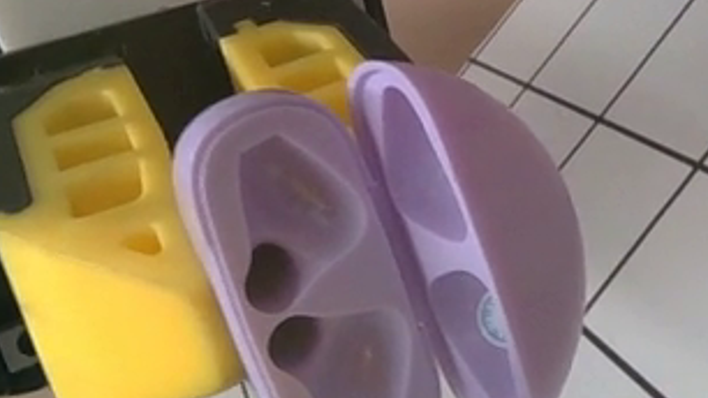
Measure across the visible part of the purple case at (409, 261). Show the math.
Actual size ≈ 4.2 cm
Edges: (222, 309), (577, 220)
Size in the image = √((577 - 222)² + (309 - 220)²) = 366 px
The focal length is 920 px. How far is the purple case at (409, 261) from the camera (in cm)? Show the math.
Depth = focal length · actual size / size in the image = 920 · 4.2 / 366 = 10.6 cm
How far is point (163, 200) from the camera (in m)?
0.123
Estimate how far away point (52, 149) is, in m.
0.135
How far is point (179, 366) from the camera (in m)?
0.113
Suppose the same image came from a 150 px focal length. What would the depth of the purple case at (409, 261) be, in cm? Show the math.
Depth = focal length · actual size / size in the image = 150 · 4.2 / 366 = 1.7 cm
